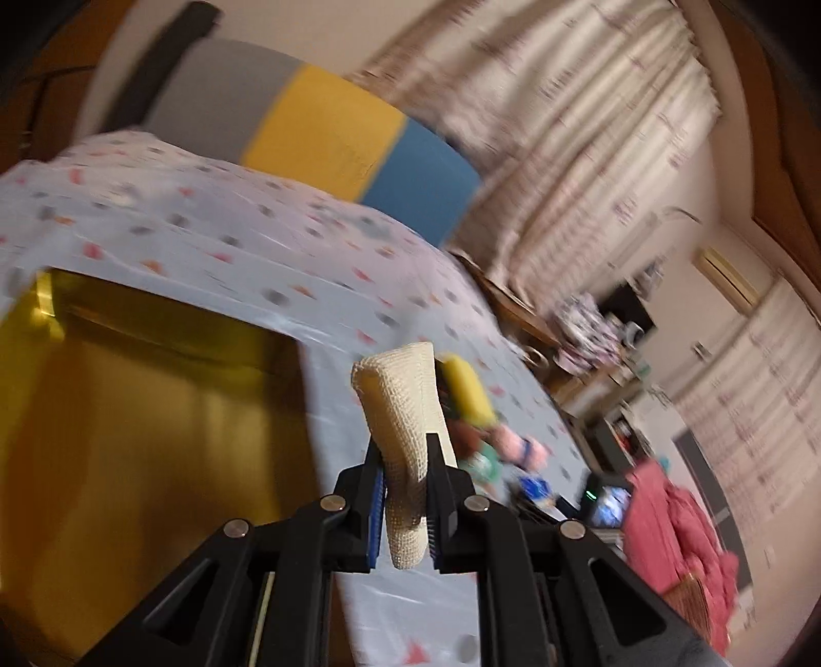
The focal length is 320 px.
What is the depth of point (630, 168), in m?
1.059
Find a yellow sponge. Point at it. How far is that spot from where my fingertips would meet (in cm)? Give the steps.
Where the fingertips would meet: pixel (402, 440), depth ≈ 13.1 cm
Yellow sponge: pixel (466, 388), depth ≈ 41.3 cm
Forward = object depth − fingertip depth = 41.3 − 13.1 = 28.2 cm
Right of the fingertips ≈ 8.4 cm
Down from the fingertips ≈ 0.5 cm
Total distance = √(forward² + right² + down²) = √(28.2² + 8.4² + 0.5²) = 29.4 cm
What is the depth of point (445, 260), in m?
0.860
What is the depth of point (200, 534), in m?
0.156
